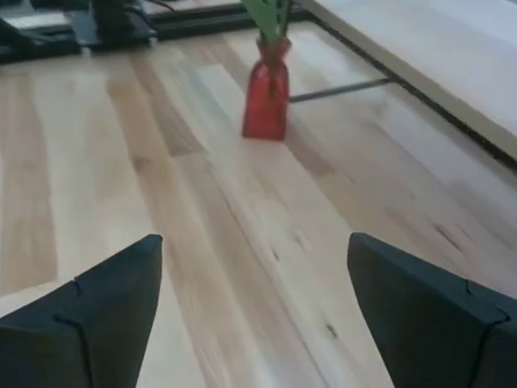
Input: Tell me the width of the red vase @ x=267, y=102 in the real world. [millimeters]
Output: roughly 44 mm
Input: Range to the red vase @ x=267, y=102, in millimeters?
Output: roughly 417 mm
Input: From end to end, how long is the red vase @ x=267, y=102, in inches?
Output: roughly 4.3 in
